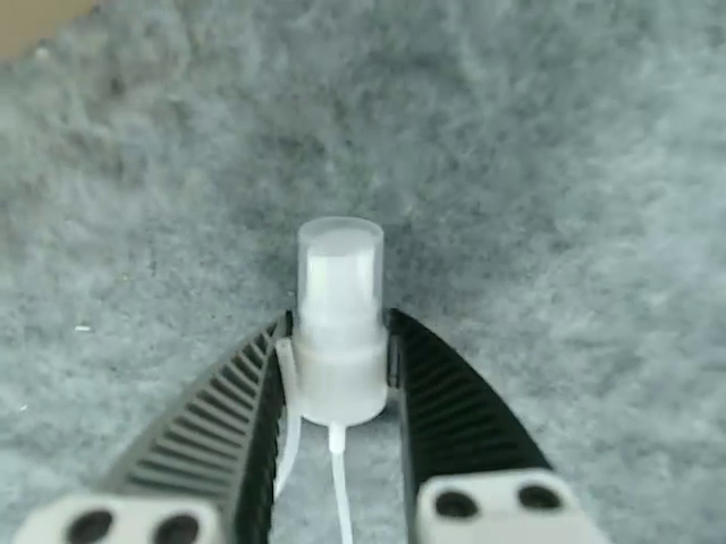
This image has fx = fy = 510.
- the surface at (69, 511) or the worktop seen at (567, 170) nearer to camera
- The surface at (69, 511) is closest.
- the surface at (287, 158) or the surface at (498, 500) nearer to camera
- The surface at (498, 500) is closest.
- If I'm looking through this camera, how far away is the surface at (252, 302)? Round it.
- Roughly 5 inches from the viewpoint.
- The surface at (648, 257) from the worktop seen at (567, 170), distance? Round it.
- It comes to 1 inch.
